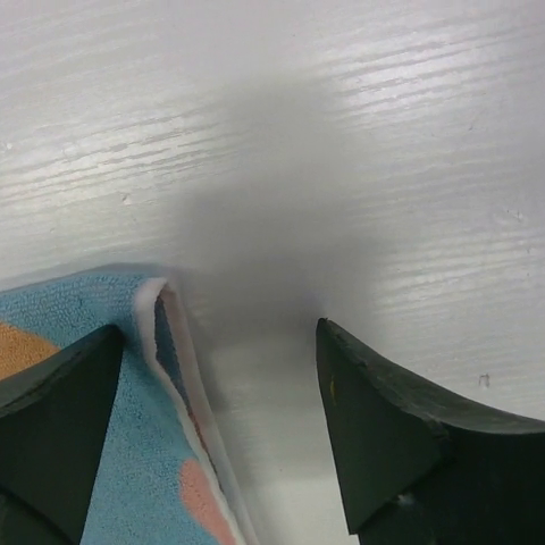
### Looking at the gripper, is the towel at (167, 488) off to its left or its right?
left

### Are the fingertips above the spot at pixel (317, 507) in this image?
yes

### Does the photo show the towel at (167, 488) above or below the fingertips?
below

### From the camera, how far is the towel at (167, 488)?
~176 millimeters

